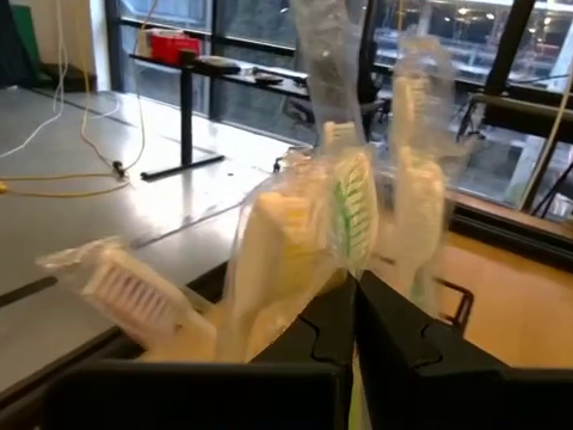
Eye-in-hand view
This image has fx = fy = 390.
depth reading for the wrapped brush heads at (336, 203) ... 0.10 m
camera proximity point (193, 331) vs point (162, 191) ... point (193, 331)
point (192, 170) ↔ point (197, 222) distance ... 0.82 m
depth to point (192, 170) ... 2.91 m
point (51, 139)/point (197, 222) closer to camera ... point (197, 222)
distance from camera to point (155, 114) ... 3.96 m
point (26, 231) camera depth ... 1.96 m
